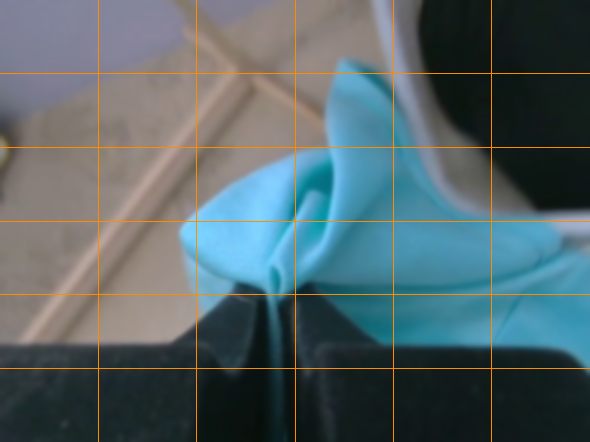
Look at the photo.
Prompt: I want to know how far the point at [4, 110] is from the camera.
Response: ~71.2 cm.

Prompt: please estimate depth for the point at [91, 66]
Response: ~64.3 cm.

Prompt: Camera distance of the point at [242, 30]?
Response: ~57.2 cm.

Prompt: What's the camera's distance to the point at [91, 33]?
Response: ~58.7 cm.

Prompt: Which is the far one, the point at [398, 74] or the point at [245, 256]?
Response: The point at [398, 74].

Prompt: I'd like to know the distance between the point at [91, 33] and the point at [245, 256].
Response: ~59.1 cm.

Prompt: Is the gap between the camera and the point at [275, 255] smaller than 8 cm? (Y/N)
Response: N.

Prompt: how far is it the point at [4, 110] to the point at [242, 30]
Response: ~43.1 cm.

